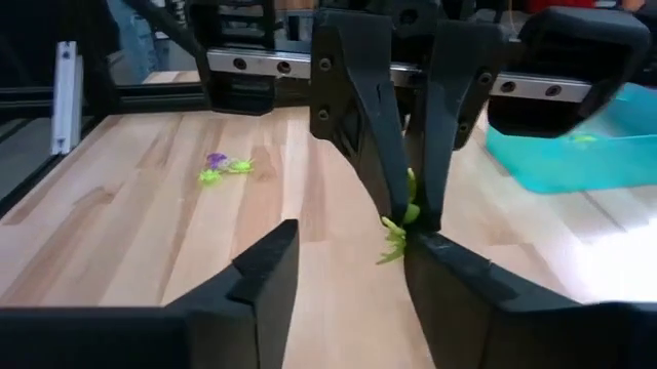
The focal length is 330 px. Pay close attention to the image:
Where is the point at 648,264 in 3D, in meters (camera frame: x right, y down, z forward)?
(0.261, 0.067, 0.267)

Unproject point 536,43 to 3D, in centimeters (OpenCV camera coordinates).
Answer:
(9.0, -6.0, 14.2)

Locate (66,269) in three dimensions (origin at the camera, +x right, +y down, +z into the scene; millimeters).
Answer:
(-215, 72, 272)

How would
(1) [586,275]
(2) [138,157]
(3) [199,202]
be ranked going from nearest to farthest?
(1) [586,275], (3) [199,202], (2) [138,157]

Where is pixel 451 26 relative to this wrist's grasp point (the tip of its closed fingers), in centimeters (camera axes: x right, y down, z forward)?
(3.5, -7.5, 1.1)

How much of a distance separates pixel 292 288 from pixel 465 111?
0.334 ft

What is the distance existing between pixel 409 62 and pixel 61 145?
46.3 centimetres

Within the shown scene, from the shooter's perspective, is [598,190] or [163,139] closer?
[598,190]

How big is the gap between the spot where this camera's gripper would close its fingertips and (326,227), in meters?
0.201

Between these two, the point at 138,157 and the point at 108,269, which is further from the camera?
the point at 138,157

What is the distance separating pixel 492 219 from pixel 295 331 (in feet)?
0.678

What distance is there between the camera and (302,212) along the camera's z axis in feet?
1.066

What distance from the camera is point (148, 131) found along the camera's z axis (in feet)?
1.515

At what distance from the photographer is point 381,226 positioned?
308mm

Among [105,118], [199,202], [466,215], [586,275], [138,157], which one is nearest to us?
[586,275]

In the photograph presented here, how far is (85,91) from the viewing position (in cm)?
47.0

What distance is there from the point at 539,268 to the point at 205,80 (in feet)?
0.917

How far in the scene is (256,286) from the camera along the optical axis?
6.4 cm

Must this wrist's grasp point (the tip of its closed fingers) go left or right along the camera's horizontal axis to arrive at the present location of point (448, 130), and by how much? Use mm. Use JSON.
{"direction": "right", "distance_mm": 29}

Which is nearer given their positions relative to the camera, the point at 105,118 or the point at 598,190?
the point at 598,190

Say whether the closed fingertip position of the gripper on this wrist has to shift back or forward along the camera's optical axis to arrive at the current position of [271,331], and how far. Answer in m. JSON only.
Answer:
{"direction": "back", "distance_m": 0.040}

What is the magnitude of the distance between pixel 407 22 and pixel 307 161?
26.5 cm

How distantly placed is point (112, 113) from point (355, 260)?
451 millimetres

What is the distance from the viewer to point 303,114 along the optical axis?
0.496 meters

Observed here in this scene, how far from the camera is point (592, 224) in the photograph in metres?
0.304

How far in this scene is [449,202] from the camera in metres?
0.332

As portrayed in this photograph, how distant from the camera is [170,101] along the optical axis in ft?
1.655
